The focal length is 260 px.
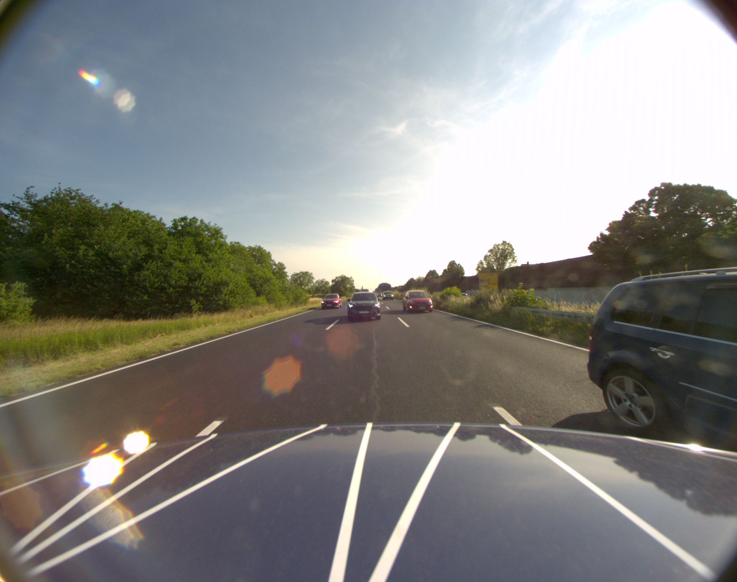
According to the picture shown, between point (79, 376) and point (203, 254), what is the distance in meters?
27.0

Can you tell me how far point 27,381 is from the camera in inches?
229

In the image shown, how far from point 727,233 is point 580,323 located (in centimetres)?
2881

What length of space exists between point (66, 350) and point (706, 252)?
40.8 meters

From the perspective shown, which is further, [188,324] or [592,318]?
[188,324]

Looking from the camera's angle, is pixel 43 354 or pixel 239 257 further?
pixel 239 257

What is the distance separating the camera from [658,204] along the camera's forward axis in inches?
821

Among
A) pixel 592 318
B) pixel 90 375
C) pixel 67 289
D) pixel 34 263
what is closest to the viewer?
pixel 592 318

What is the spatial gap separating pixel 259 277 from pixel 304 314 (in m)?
14.6

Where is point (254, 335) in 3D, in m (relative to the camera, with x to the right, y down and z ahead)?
(-4.79, 1.74, 10.78)

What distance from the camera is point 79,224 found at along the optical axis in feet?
77.1

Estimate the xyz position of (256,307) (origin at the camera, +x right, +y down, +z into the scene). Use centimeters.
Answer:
(-1084, 130, 2480)

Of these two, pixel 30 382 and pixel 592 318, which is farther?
pixel 30 382

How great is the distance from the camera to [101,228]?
73.5 feet

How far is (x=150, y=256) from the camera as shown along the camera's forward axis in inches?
944

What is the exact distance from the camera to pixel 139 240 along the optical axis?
83.1ft

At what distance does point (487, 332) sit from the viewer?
9744mm

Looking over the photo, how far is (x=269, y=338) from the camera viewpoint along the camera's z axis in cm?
993

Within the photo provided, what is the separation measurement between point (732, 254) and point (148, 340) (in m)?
37.9

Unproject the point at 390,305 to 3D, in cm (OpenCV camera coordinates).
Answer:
(223, 131, 2844)

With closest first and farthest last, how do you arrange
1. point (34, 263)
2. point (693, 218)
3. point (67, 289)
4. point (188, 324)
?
point (188, 324) < point (693, 218) < point (34, 263) < point (67, 289)

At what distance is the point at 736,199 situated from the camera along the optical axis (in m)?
18.8

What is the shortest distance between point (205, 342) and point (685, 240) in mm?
31710
